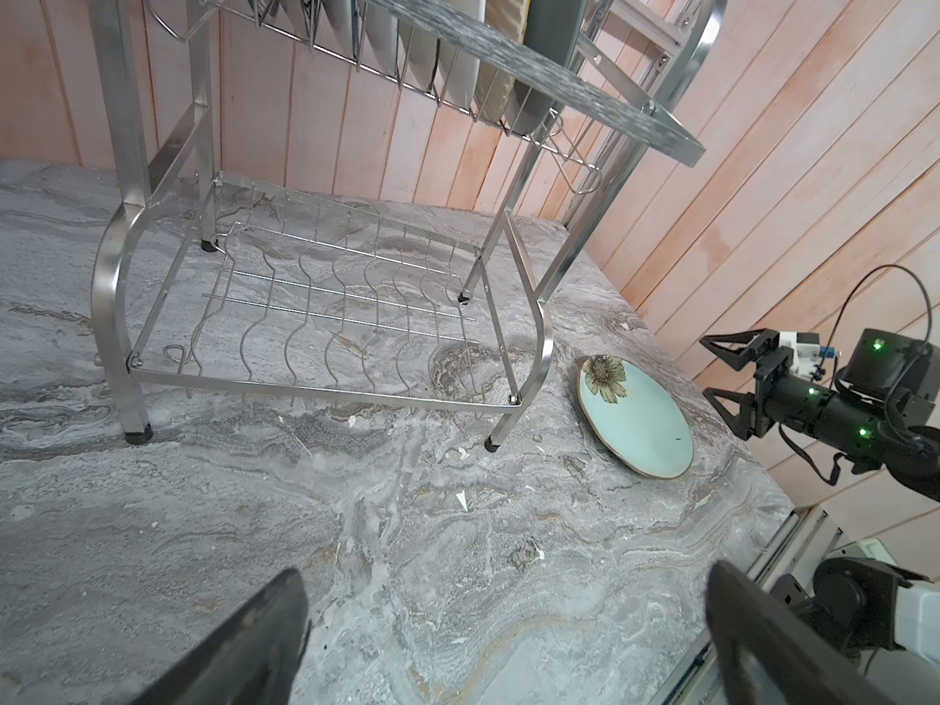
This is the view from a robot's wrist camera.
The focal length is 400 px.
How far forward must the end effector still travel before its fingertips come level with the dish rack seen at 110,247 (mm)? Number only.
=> 185
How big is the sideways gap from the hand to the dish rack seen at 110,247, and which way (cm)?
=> left by 23
